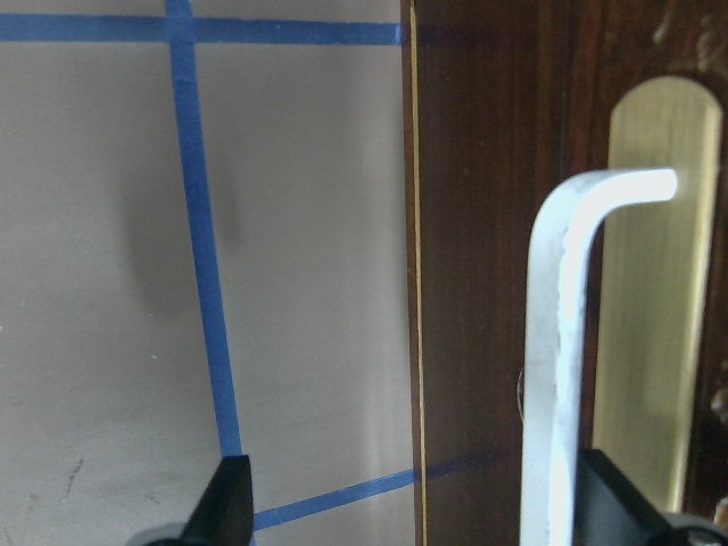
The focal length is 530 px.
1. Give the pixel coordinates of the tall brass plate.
(660, 283)
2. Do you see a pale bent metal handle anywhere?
Yes
